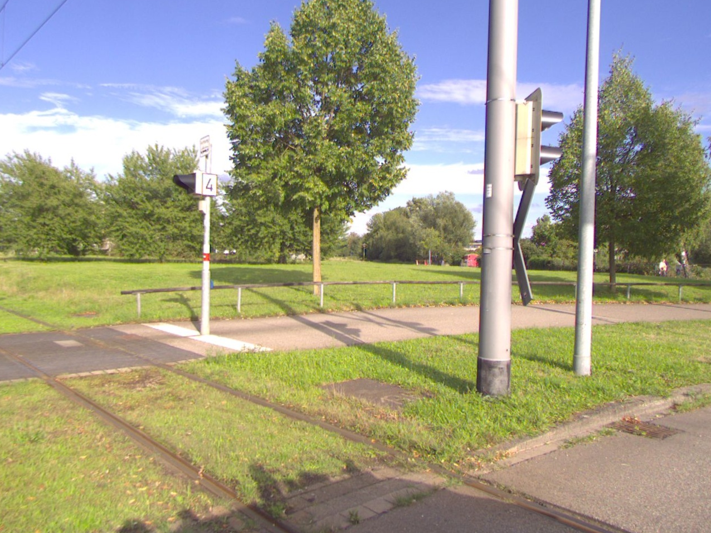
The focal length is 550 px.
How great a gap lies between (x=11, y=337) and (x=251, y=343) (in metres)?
4.24

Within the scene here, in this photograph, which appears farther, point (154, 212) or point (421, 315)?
point (154, 212)

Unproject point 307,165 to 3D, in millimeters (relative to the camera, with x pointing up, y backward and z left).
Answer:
(2638, -14911, 1303)

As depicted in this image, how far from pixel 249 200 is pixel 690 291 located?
1793cm

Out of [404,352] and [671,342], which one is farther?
[671,342]

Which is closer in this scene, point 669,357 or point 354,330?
point 669,357

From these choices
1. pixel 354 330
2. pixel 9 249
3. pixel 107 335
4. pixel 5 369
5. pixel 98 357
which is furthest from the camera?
pixel 9 249

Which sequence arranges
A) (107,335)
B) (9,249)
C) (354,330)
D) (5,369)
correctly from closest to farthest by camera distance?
1. (5,369)
2. (107,335)
3. (354,330)
4. (9,249)

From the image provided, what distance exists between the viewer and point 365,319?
40.3ft

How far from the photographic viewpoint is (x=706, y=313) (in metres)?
16.0

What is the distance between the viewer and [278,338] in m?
9.63

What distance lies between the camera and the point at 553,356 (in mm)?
8183

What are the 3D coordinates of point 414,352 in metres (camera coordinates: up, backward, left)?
(-1.25, -8.39, -0.87)

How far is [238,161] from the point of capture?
16.3 meters

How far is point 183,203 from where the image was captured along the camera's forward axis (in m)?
42.3

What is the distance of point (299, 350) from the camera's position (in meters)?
7.90

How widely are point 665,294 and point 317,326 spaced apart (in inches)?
629

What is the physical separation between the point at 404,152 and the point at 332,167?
3879 mm

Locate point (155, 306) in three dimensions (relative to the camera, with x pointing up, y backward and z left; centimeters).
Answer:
(-95, -1344, 499)

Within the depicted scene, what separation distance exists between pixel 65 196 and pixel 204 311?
3477cm

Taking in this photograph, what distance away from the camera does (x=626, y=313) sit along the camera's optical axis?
49.9ft

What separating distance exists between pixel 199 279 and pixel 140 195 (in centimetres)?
2269

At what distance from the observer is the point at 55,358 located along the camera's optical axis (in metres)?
7.44
